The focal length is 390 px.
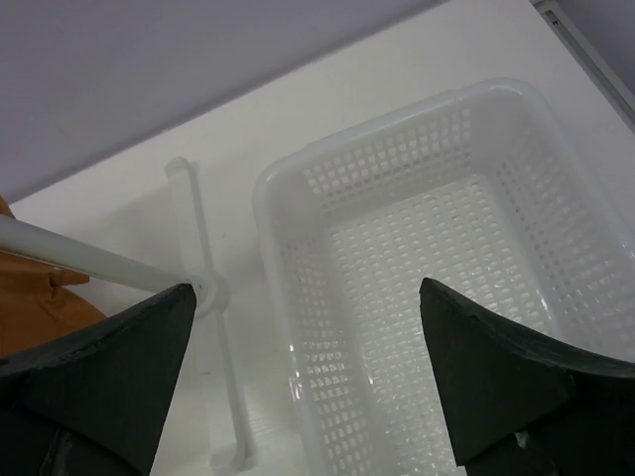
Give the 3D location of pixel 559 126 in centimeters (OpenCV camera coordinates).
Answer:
(18.8, -9.0, 30.5)

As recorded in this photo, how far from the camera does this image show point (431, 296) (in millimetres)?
135

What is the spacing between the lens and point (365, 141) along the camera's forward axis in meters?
0.355

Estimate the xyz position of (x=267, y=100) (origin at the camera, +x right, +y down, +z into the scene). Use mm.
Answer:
(-71, -190, 531)

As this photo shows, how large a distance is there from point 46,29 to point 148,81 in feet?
0.370

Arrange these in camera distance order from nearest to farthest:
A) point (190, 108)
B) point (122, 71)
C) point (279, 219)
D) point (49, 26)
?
point (279, 219)
point (49, 26)
point (122, 71)
point (190, 108)

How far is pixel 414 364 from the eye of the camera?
14.66 inches

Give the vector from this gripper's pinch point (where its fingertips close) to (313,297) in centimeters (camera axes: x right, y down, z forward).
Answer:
(-0.1, 3.4, 21.6)

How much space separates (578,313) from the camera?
13.06 inches

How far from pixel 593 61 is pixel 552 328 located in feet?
1.015

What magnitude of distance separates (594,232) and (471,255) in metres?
0.119

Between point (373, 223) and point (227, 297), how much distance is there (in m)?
0.184

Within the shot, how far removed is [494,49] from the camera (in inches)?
18.29

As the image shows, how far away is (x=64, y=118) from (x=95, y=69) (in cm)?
8.9

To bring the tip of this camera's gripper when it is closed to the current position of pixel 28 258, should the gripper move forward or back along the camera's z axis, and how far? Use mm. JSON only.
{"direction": "forward", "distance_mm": 112}

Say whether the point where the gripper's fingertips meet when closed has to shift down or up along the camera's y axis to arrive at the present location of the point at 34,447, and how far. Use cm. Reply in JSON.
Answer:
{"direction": "down", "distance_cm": 1.7}

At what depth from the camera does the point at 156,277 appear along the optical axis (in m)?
0.369

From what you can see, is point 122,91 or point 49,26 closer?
point 49,26

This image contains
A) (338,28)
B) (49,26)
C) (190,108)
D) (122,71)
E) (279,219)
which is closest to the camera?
(279,219)

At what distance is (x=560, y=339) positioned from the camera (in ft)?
1.143

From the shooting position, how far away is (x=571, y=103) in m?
0.418

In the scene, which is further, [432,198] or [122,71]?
[122,71]

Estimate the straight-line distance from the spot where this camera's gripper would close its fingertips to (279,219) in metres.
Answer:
0.220

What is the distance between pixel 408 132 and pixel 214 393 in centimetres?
31.9

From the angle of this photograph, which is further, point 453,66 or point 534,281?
point 453,66

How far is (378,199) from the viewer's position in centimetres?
42.0

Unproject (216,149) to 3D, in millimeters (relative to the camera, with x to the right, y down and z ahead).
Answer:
(-138, -123, 526)
